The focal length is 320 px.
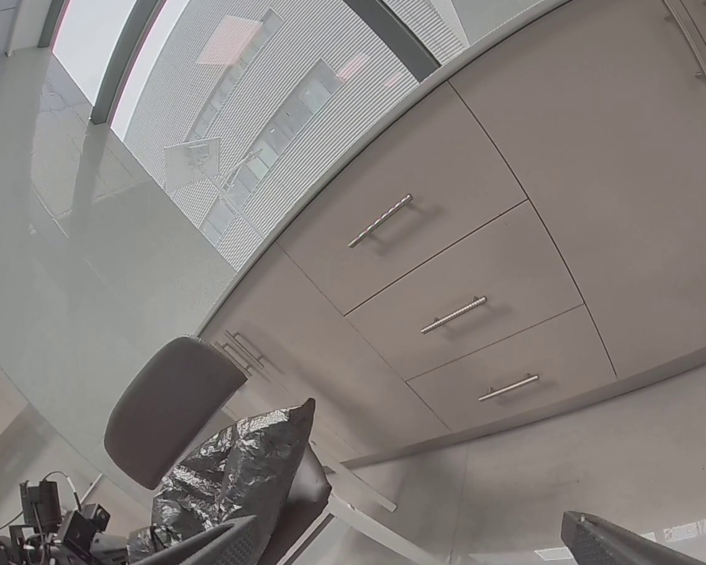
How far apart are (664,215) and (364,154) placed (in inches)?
19.64

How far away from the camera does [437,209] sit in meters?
0.538

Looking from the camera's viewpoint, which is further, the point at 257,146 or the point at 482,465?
the point at 257,146

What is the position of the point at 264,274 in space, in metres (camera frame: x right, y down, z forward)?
(-0.206, -0.022, 0.756)

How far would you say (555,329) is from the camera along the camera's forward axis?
0.541 m

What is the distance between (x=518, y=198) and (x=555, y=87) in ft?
0.579

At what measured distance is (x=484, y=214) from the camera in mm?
510

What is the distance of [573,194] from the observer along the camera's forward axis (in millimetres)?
435

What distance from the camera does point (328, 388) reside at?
0.874 m

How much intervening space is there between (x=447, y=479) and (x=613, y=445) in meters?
0.478

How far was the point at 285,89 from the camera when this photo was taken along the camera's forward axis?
40.08 inches

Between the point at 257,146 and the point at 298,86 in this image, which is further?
the point at 257,146

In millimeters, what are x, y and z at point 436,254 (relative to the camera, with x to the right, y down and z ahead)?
(148, -54, 576)

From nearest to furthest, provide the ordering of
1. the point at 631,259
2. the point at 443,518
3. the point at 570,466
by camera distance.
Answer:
the point at 631,259 → the point at 570,466 → the point at 443,518

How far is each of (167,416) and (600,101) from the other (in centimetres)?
102.2

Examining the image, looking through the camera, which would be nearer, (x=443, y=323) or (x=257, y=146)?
(x=443, y=323)

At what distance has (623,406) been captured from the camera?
0.559 meters

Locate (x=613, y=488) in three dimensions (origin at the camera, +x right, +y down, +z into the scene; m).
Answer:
(0.519, 0.390, 0.423)

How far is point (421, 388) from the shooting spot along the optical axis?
0.744 metres

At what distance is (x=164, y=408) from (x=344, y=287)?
51.6 cm

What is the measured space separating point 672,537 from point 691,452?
0.181 metres

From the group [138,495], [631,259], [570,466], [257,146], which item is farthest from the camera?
[257,146]

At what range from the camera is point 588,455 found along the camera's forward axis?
0.527 meters
